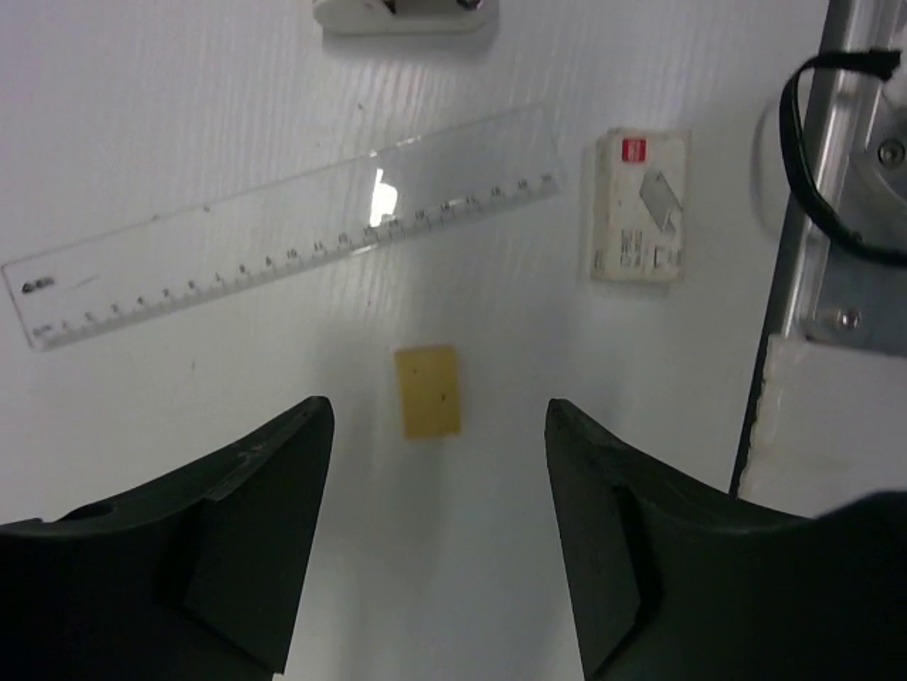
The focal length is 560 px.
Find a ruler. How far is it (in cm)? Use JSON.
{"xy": [133, 275], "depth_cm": 20.2}
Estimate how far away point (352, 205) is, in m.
0.204
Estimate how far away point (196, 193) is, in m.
0.200
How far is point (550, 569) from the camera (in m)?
0.224
